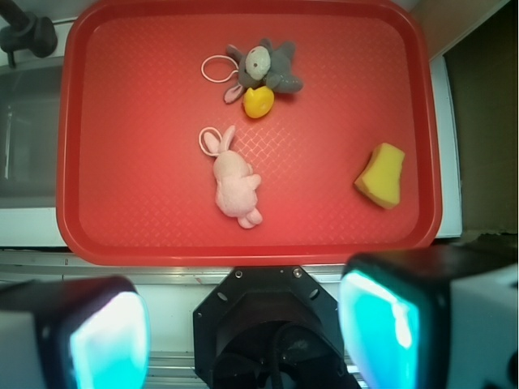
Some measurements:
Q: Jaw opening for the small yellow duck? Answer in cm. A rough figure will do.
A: ~3 cm
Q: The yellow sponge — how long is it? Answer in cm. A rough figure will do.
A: ~6 cm
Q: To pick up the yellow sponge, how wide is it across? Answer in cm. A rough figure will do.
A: ~4 cm
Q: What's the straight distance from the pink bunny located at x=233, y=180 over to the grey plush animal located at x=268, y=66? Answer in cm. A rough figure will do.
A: ~12 cm
